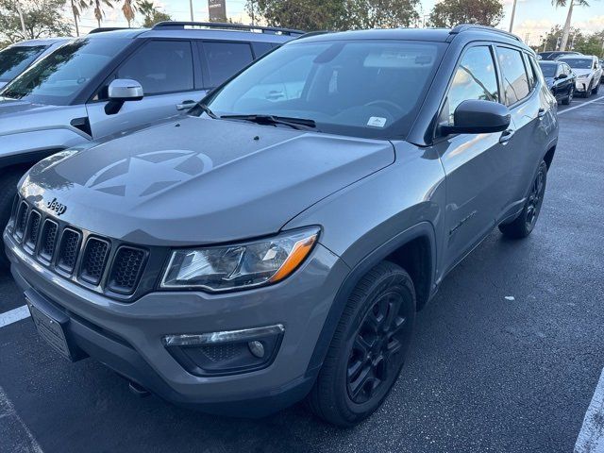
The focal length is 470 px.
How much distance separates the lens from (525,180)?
12.6ft

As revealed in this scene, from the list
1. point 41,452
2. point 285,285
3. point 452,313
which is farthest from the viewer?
point 452,313

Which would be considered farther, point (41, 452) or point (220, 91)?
point (220, 91)

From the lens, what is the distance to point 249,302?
1605 mm

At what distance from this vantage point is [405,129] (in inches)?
94.1

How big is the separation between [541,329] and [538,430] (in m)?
0.99

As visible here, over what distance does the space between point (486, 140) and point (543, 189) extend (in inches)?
85.0

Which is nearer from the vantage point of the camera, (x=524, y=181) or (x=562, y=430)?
(x=562, y=430)

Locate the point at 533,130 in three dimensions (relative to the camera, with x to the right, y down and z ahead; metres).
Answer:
(1.87, -0.77, 3.82)

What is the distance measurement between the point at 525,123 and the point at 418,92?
152 cm

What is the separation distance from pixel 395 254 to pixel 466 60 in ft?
4.37

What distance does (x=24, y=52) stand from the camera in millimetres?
7043

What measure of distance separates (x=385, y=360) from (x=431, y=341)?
73cm

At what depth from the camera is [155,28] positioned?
4.73m

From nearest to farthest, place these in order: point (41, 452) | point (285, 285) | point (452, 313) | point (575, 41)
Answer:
point (285, 285) < point (41, 452) < point (452, 313) < point (575, 41)

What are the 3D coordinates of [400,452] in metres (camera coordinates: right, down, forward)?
(0.44, 1.01, 2.12)

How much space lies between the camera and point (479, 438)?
220 centimetres

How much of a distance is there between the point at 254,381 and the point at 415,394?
1.15 metres

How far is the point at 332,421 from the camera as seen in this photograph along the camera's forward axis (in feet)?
6.93

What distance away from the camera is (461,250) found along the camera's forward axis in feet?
9.62

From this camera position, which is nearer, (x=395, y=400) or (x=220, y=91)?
(x=395, y=400)

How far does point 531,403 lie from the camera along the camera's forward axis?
7.96 feet

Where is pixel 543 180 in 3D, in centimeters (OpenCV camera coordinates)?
(236, -45, 462)
